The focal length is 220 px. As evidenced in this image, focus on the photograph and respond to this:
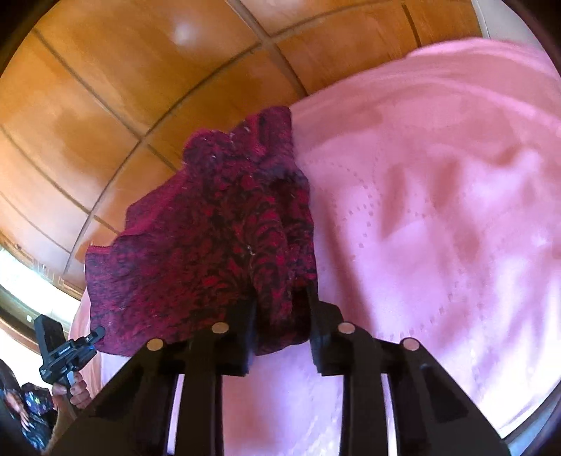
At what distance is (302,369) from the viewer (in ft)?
0.412

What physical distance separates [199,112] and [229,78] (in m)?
0.115

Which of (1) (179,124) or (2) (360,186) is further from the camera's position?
(1) (179,124)

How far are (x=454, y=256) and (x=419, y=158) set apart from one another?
0.097 meters

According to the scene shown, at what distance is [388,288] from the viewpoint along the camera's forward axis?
125 mm

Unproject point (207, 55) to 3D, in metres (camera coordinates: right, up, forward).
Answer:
(-0.166, 0.412, 0.347)

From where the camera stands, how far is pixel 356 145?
208mm

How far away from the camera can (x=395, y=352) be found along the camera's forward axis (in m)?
0.065

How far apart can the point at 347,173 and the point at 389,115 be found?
0.110 m

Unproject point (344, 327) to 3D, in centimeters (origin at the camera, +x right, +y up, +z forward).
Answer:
(2.6, -3.6, 7.8)

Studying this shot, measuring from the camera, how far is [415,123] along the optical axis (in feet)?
0.590

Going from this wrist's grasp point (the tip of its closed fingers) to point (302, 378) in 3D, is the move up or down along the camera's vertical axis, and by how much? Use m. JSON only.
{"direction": "down", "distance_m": 0.059}

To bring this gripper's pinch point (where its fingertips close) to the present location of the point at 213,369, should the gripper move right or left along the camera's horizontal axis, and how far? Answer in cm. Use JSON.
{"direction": "left", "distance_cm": 2.2}

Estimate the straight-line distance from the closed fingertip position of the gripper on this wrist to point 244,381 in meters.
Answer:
0.085

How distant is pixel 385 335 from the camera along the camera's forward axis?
0.111 meters

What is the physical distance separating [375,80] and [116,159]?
0.684 meters

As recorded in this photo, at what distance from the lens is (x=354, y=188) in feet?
0.596

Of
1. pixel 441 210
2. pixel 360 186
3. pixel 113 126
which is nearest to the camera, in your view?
pixel 441 210

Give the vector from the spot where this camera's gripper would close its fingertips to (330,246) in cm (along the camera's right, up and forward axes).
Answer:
(3.8, 2.8, 3.7)

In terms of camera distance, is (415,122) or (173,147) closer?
(415,122)

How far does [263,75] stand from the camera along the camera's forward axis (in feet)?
1.355

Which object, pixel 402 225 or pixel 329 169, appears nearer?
pixel 402 225

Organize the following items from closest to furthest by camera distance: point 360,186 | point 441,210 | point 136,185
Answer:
point 441,210
point 360,186
point 136,185

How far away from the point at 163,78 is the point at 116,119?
0.176 m

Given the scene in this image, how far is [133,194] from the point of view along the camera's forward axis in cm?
58.8

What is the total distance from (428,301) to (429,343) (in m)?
0.026

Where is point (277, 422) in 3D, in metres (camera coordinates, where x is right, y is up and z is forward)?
(-0.002, -0.134, 0.113)
